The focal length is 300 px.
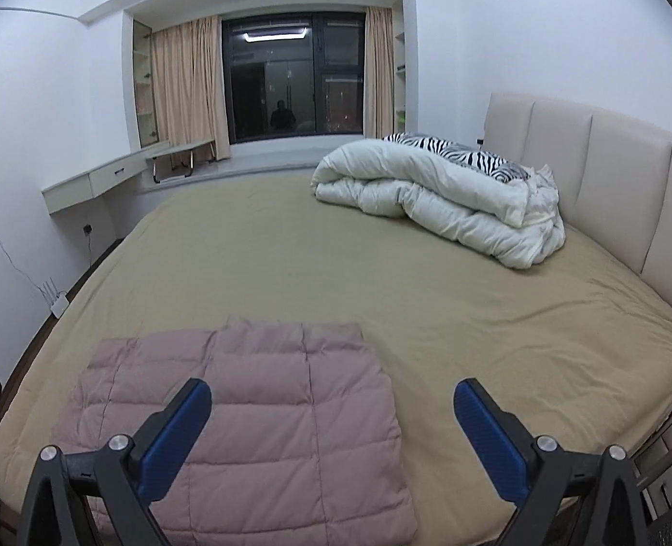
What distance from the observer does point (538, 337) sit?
503 mm

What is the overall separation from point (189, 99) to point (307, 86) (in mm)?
1418

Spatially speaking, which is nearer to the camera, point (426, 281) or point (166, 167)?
point (426, 281)

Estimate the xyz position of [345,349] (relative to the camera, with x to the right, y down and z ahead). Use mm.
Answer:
(15, 115, 440)

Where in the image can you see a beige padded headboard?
(596, 187)

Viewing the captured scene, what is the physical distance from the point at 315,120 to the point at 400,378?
3.638m

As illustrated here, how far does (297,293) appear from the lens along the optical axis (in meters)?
0.668

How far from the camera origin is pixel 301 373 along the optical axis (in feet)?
1.273

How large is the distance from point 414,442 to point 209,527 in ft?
0.946

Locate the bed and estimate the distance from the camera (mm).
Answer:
(451, 307), 603 mm

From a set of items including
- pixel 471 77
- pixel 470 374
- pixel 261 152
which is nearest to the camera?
pixel 470 374

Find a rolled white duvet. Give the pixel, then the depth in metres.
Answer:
(446,206), 0.875 metres

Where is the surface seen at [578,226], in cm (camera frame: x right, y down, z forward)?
(111.4, -23.7, 101.8)

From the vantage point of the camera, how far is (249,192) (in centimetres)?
147.1

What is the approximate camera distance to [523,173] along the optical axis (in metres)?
0.891

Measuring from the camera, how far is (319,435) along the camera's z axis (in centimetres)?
31.8

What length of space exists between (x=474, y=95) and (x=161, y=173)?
3.092 metres

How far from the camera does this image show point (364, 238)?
36.51 inches

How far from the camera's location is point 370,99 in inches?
125.03

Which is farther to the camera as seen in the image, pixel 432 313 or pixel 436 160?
pixel 436 160
